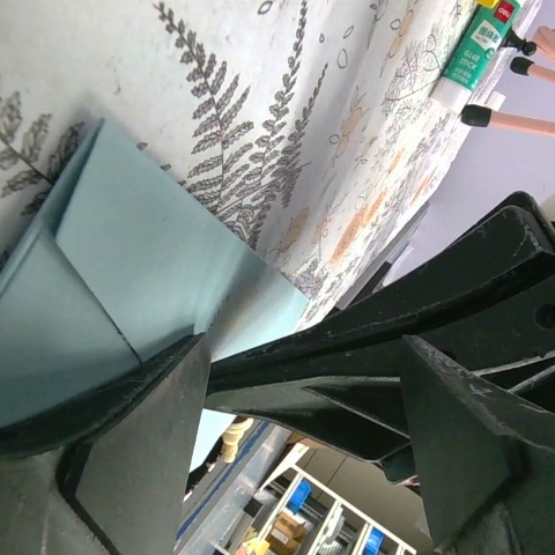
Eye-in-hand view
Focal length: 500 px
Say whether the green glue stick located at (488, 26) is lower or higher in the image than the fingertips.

higher

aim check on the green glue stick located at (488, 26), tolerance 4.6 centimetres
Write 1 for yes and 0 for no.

0

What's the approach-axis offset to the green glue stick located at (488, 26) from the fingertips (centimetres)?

18.6 centimetres

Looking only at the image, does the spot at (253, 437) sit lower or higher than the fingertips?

lower

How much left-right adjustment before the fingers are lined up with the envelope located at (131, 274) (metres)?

0.032 metres to the left

